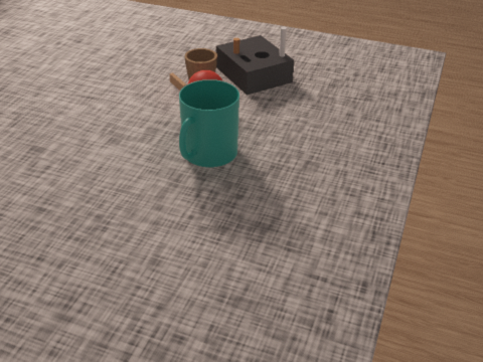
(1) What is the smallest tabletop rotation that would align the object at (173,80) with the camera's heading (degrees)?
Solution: 34°
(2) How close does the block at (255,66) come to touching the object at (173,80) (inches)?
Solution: 3.6 inches
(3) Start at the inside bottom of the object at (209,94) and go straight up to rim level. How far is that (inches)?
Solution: 3.9 inches
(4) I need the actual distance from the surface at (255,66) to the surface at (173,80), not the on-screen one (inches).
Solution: 6.1 inches
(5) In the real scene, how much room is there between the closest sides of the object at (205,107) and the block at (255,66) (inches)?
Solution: 5.6 inches
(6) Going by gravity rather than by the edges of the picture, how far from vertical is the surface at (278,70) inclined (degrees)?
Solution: 0°
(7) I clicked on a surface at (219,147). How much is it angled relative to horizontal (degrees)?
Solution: 89°
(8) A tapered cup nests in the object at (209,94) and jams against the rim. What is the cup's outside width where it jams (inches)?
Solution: 3.4 inches
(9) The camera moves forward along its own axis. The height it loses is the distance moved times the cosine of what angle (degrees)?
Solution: 52°
